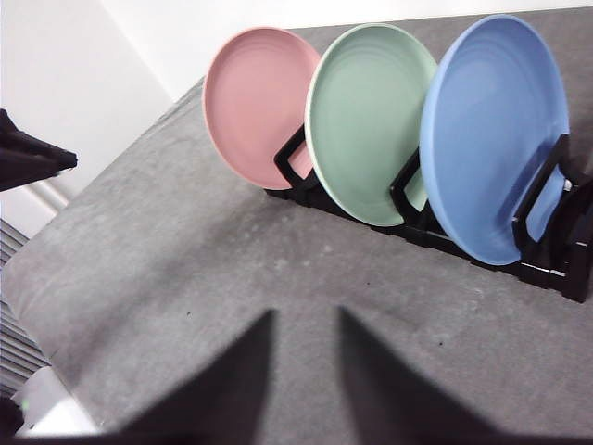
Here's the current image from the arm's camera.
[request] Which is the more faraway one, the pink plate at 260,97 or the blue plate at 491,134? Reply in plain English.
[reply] Looks like the pink plate.
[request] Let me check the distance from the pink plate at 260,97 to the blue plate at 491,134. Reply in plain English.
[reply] They're about 29.7 cm apart.
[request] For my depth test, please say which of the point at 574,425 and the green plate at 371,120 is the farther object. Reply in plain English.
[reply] Probably the green plate at 371,120.
